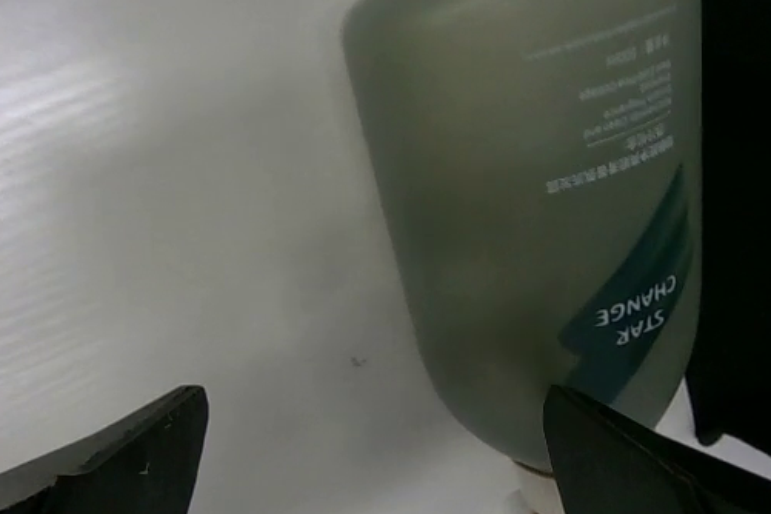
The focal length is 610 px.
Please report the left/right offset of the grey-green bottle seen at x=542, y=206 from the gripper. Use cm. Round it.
right 4
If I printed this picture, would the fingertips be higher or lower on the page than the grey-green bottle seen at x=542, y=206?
lower
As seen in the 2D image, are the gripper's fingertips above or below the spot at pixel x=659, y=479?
above
